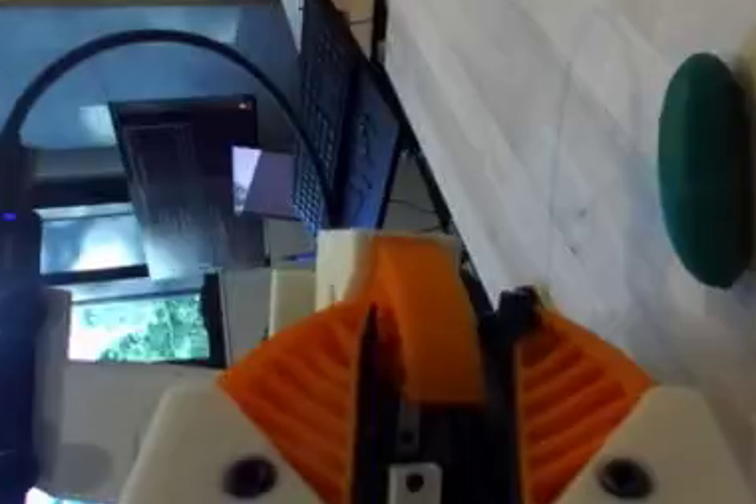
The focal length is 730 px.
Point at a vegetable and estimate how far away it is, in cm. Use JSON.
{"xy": [707, 170], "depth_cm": 27.5}
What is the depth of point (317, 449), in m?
0.147
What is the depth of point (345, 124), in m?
1.029
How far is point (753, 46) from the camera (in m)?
0.275
